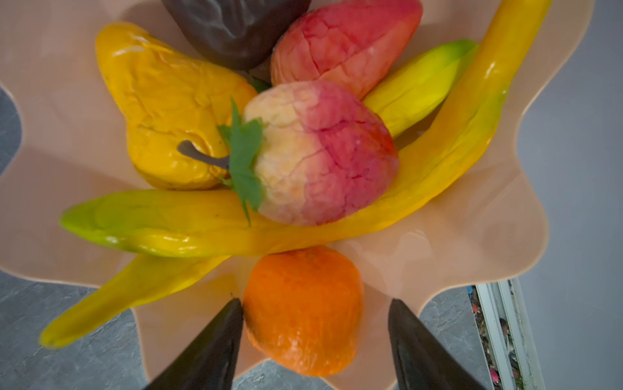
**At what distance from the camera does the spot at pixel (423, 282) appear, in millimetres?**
~121 millimetres

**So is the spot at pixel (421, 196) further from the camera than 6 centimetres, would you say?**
Yes

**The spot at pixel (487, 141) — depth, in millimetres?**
~102 millimetres

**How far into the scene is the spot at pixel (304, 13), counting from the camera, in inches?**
~3.9 inches

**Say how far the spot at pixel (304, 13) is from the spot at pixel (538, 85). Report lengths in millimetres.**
~109 millimetres

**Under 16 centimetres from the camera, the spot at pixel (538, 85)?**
Yes

